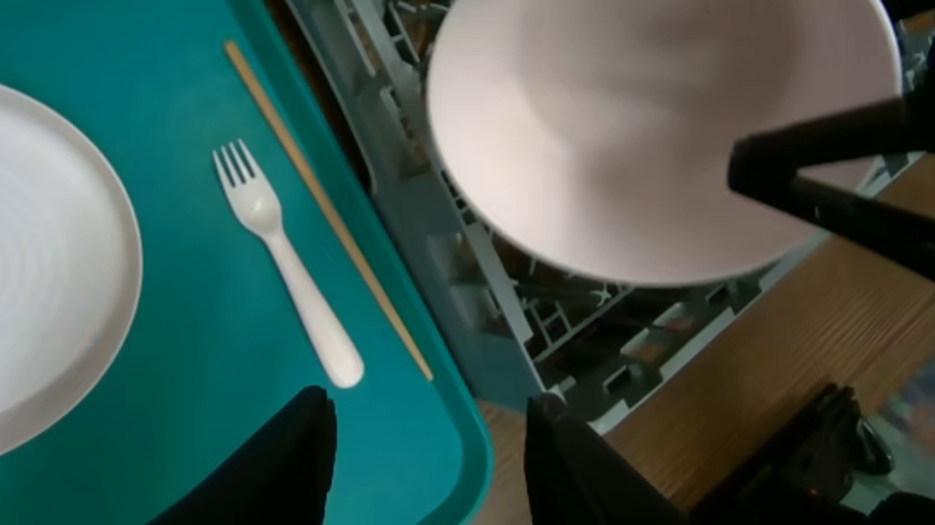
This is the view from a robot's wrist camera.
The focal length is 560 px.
If this photo were placed immediately to the left of another photo, would the teal tray at (87, 12) be closer to the join than to this photo's outer edge?
no
Moving sideways at a steady speed, the teal tray at (87, 12) would exit the picture slowest by heading which way, left or right?
right
